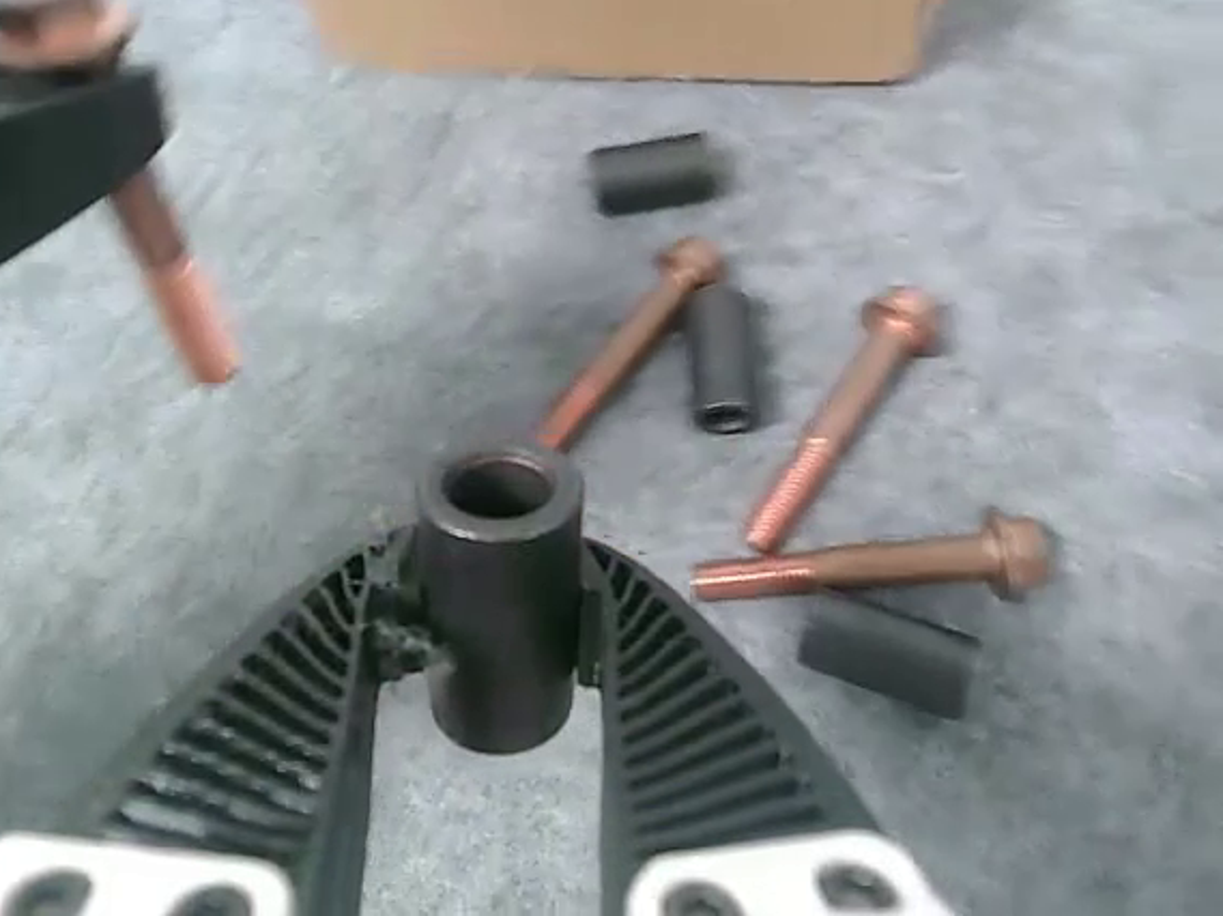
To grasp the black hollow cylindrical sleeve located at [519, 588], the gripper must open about 0.019 m.
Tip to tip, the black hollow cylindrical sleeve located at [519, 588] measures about 0.041 m.
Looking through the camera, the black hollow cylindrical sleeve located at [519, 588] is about 0.111 m away.
